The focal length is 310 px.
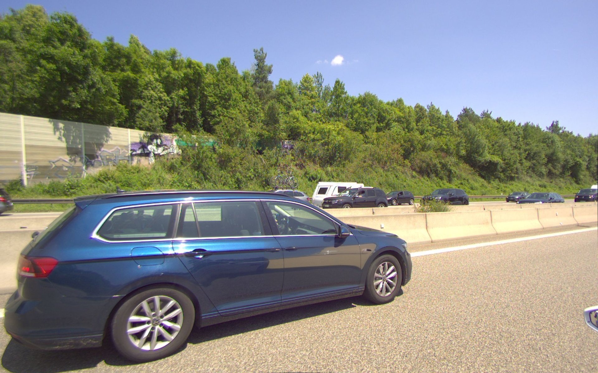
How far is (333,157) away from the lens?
4522 cm

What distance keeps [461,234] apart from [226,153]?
26952 mm

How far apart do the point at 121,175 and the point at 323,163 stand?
25.8 metres

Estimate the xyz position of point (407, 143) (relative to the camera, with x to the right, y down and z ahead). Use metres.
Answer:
(17.65, -7.21, 50.86)

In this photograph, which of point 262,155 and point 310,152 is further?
point 310,152

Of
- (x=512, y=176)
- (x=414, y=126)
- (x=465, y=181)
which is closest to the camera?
(x=465, y=181)

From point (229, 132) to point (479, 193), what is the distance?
121ft

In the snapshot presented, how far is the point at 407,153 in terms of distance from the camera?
53.2m

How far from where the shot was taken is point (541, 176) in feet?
249

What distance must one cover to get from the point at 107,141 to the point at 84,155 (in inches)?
91.9

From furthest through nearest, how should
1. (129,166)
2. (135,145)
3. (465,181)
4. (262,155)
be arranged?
1. (465,181)
2. (262,155)
3. (135,145)
4. (129,166)

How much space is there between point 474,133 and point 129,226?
67.9 meters

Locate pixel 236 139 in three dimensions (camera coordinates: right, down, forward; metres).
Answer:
(-7.23, -5.34, 34.43)

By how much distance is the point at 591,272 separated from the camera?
5678mm

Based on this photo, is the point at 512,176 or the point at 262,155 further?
the point at 512,176

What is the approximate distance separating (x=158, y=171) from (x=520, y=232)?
1123 inches

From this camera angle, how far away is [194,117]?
4088cm

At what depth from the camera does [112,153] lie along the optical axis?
28.4 metres

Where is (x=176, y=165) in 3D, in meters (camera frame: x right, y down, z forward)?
(-12.38, -2.27, 30.49)

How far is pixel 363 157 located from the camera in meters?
45.1

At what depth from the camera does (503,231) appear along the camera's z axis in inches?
422

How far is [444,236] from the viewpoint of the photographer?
9.09 meters

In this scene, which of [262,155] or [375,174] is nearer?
[262,155]
